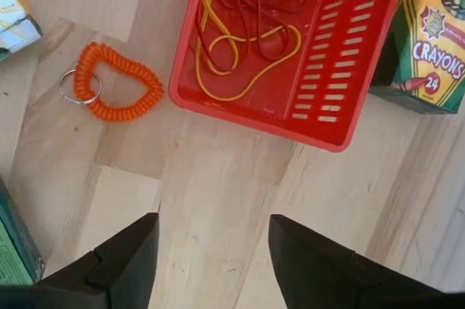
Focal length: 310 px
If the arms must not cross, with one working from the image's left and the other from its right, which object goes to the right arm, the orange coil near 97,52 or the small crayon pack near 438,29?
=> the small crayon pack
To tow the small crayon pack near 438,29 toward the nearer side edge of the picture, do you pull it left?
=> no
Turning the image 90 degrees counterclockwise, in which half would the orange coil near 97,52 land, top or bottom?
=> bottom
